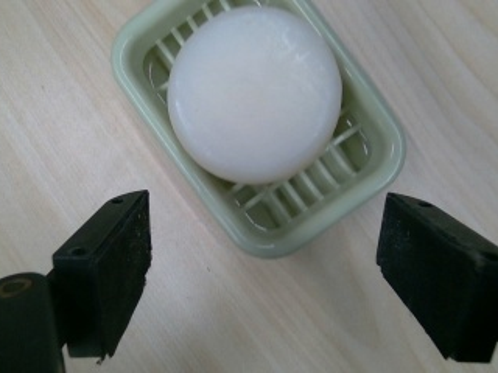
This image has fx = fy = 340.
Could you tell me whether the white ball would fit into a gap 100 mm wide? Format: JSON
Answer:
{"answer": true}
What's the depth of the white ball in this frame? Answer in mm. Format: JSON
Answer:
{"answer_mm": 118}
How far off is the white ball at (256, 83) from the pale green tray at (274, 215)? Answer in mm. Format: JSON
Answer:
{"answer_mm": 65}
